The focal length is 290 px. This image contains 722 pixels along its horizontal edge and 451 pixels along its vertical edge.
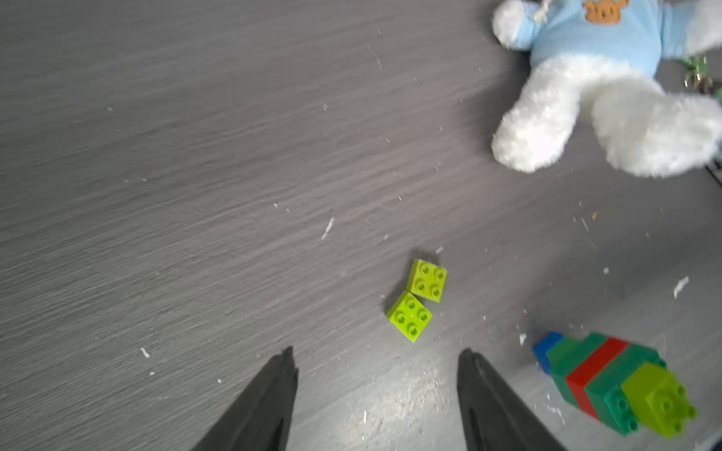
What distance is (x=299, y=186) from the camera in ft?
0.981

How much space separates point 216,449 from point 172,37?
365 millimetres

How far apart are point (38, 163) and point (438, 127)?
0.391 metres

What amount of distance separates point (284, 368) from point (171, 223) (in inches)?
9.74

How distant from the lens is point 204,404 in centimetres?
26.8

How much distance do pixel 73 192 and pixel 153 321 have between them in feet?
0.435

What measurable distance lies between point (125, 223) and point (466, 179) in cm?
34.6

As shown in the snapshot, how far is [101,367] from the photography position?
0.261 meters

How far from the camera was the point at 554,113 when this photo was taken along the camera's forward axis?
0.894ft

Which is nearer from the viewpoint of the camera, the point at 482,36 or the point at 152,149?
the point at 152,149

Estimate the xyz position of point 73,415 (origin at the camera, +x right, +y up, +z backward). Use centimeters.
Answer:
(-23.6, -14.5, -25.5)

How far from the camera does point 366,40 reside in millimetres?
327

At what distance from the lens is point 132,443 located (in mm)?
259

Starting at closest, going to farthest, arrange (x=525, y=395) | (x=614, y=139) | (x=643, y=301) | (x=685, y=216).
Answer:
(x=614, y=139) → (x=525, y=395) → (x=643, y=301) → (x=685, y=216)

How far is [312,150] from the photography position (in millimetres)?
304

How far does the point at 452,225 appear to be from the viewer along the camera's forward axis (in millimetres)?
318

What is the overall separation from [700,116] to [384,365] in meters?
0.325

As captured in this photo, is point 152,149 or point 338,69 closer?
point 152,149

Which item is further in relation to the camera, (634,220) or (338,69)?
(634,220)

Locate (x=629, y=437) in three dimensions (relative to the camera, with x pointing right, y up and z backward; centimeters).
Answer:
(30.1, -22.2, -32.3)

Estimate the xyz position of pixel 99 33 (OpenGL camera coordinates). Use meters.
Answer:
(-0.262, 0.181, -0.289)

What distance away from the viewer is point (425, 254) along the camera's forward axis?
0.310 metres

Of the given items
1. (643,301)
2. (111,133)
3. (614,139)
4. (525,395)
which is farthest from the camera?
(643,301)
